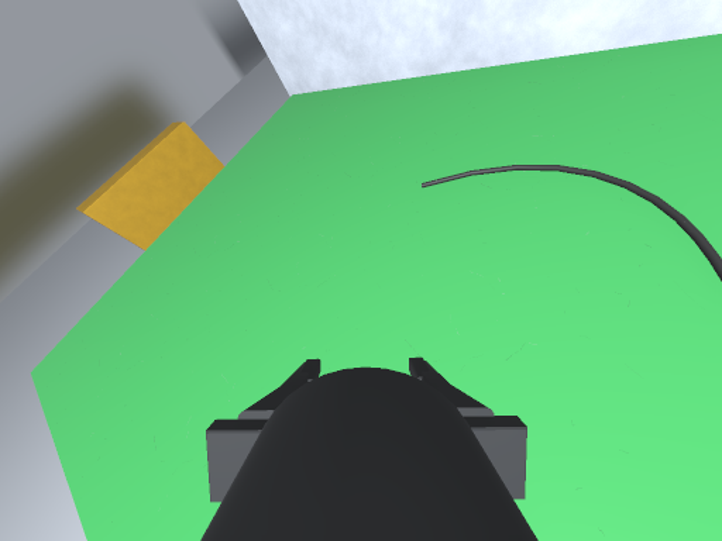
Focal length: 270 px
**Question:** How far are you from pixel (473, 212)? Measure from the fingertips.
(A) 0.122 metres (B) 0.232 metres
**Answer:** B

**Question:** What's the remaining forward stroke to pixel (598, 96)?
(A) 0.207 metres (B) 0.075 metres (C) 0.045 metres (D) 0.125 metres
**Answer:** A

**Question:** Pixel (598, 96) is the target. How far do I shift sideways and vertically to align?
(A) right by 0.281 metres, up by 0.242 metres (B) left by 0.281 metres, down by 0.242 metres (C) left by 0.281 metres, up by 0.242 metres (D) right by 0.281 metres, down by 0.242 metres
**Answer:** A

